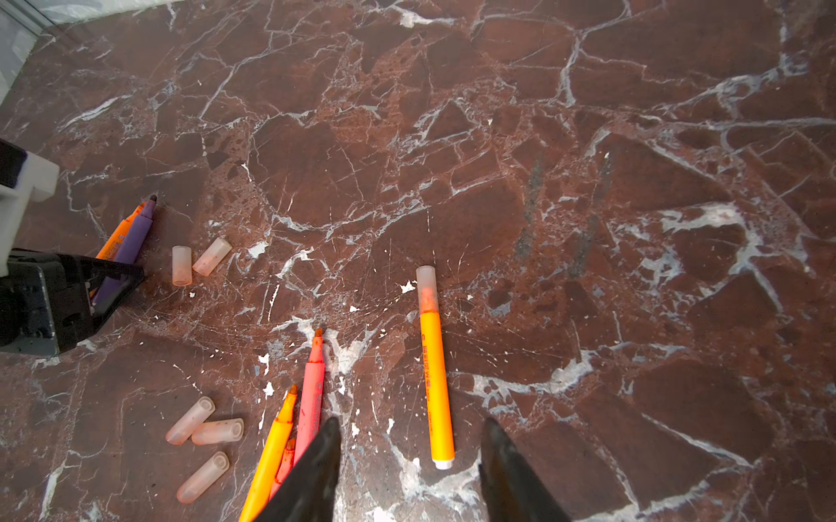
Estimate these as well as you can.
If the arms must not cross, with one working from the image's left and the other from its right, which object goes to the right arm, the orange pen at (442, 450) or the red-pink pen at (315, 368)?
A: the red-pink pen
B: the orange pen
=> B
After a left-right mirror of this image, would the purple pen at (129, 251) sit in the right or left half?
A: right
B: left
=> A
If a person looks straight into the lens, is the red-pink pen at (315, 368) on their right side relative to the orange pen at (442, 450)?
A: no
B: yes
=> B
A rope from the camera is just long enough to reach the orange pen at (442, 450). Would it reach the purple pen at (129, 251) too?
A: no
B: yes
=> A
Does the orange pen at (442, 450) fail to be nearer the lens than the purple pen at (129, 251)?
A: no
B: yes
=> A
